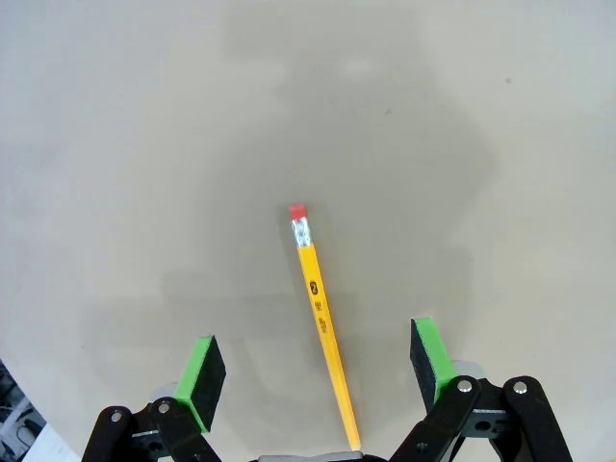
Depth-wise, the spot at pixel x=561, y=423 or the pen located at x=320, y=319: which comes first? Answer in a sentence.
Of the spot at pixel x=561, y=423 and the pen located at x=320, y=319, the one in front from the camera's view is the pen located at x=320, y=319.
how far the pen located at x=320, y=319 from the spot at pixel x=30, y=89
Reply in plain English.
Straight-line distance, the pen located at x=320, y=319 to the spot at pixel x=30, y=89: 19.9 cm.
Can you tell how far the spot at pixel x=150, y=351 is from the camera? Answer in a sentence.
The spot at pixel x=150, y=351 lies at roughly 19.1 cm from the camera.
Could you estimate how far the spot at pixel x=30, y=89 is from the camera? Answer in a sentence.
The spot at pixel x=30, y=89 has a depth from the camera of 13.2 cm.
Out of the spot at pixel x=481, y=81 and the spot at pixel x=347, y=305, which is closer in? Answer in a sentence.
In this photo, of the spot at pixel x=481, y=81 and the spot at pixel x=347, y=305, the one closer to the camera is the spot at pixel x=481, y=81.
